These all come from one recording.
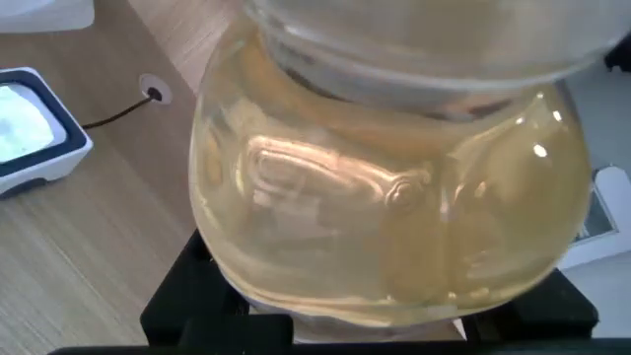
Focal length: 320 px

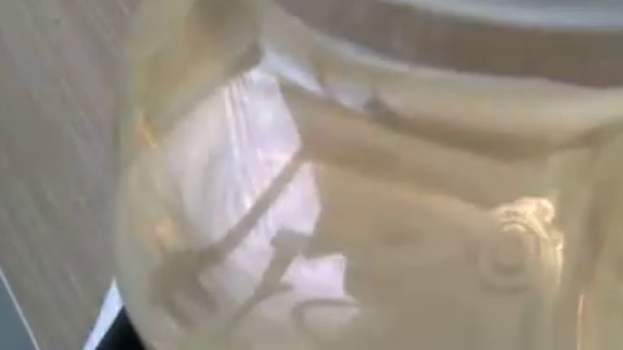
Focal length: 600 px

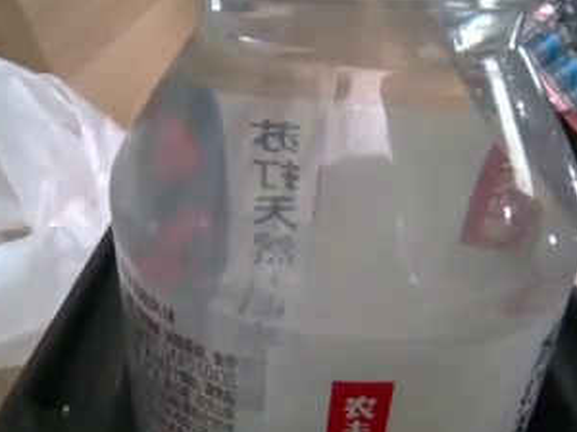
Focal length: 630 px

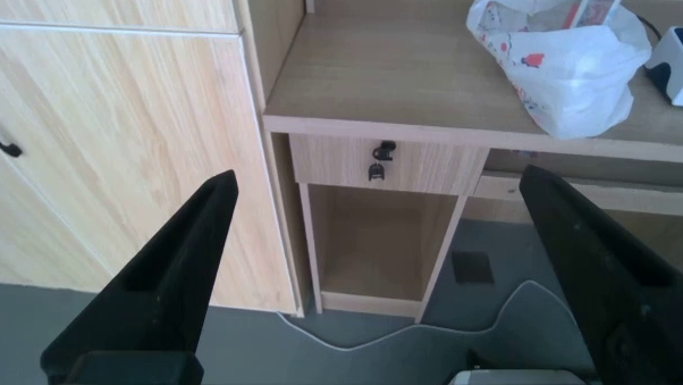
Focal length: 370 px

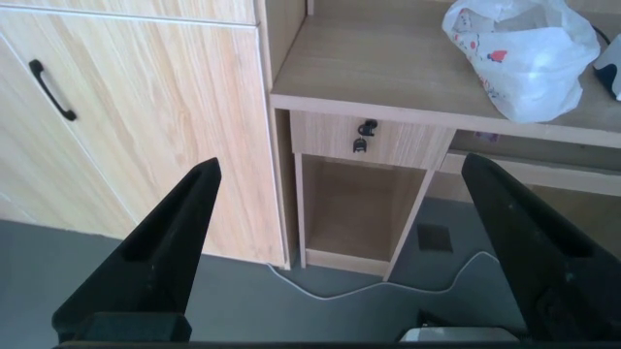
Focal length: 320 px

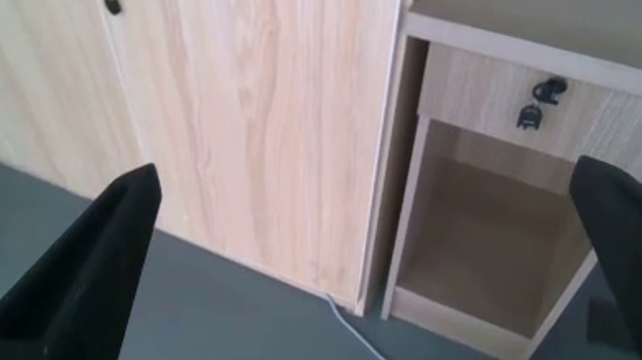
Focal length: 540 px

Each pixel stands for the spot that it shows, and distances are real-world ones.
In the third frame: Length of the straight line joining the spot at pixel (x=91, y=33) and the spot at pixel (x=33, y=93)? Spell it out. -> Twenty-five centimetres
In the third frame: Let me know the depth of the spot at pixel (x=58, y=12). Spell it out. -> Sixty centimetres
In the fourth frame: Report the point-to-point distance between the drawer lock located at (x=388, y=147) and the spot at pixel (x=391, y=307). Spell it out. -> Fifty-nine centimetres
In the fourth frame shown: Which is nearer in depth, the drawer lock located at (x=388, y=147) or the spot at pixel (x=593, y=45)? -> The spot at pixel (x=593, y=45)
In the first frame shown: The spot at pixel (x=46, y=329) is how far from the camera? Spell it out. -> Twenty-eight centimetres
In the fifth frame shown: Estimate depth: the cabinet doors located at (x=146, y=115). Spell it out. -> Sixty-two centimetres
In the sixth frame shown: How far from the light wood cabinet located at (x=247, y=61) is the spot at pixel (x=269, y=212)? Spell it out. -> Thirty-one centimetres
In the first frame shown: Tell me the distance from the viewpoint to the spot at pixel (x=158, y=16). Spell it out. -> Fifty-four centimetres
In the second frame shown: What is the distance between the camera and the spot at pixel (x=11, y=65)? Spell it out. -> Thirty-seven centimetres
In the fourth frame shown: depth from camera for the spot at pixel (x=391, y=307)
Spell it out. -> Ninety-eight centimetres
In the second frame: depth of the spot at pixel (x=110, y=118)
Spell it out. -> Thirty-five centimetres
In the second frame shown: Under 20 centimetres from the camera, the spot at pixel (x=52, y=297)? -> No
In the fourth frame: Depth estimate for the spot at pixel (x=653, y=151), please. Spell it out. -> Forty-eight centimetres
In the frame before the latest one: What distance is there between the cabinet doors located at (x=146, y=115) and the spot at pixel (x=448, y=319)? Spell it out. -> Ninety-eight centimetres
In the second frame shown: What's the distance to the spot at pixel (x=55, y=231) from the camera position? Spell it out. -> Thirty-one centimetres
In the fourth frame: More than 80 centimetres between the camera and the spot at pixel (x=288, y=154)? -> No
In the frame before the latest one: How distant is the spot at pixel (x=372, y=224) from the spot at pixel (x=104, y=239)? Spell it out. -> Ninety-six centimetres
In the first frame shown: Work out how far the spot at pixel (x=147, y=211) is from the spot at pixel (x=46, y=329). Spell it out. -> Sixteen centimetres
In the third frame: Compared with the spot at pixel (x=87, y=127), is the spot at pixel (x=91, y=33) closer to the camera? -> No
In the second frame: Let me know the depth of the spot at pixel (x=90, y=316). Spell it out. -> Twenty-nine centimetres
